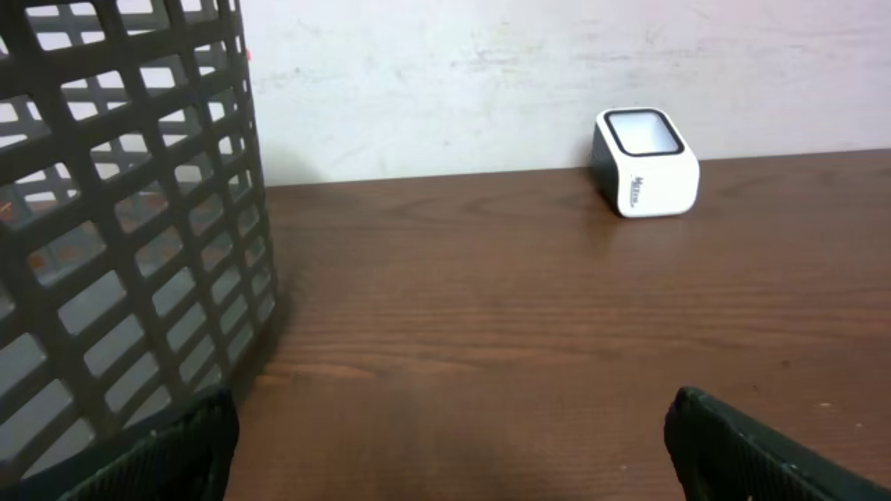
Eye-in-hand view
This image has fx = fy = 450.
Distance the end effector must still advance to come level with the white barcode scanner (cm)?
37.5 centimeters along the approach axis.
From the jaws, how far left or right is the white barcode scanner (cm)?
Roughly 19.6 centimeters right.
